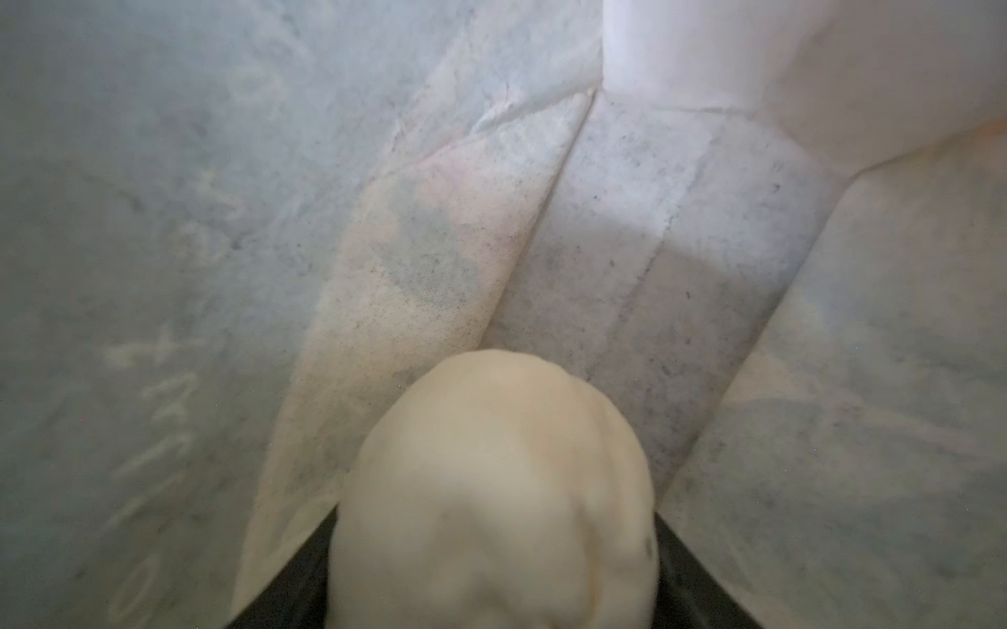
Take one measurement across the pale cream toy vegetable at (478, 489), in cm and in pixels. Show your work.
Actual size ≈ 6.4 cm
Edge pixels: (344, 489), (653, 489)
Size in pixels = 653 − 344 = 309 px
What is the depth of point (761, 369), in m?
0.126
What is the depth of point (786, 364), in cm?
11.7
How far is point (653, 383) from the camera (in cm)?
14.2
